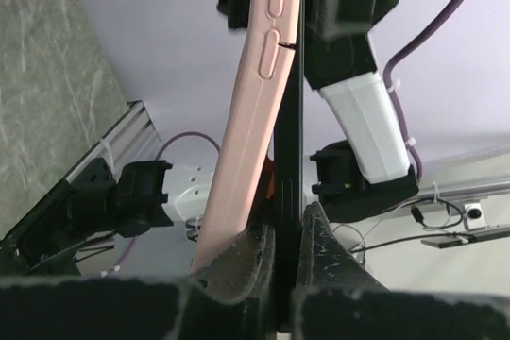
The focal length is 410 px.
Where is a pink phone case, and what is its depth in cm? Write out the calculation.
Pixel: (264, 64)
Edges: (232, 97), (279, 106)
Size in pixels = √((279 − 232)² + (106 − 97)²) = 48 px
Actual size ≈ 1.2 cm
Depth = focal length × actual size / size in pixels = 410 × 1.2 / 48 = 10.2 cm
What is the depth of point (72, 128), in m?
0.58
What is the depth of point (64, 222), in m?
0.52
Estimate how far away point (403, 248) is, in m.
1.20
